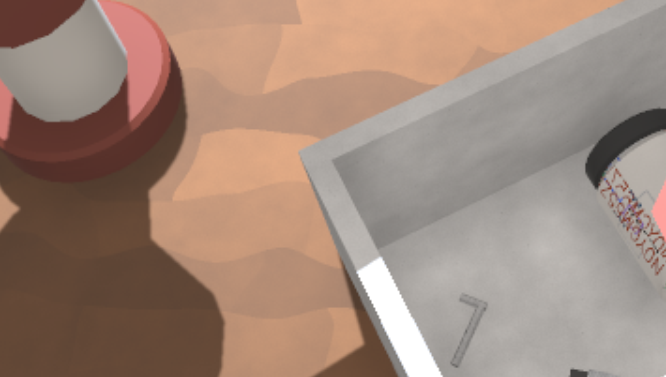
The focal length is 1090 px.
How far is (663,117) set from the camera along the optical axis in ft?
1.96

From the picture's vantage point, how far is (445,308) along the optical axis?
0.63 meters

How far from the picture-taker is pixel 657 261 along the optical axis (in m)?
0.57

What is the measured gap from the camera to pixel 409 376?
0.50m

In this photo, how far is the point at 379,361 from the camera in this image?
2.065ft

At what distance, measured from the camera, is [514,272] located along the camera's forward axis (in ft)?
2.09
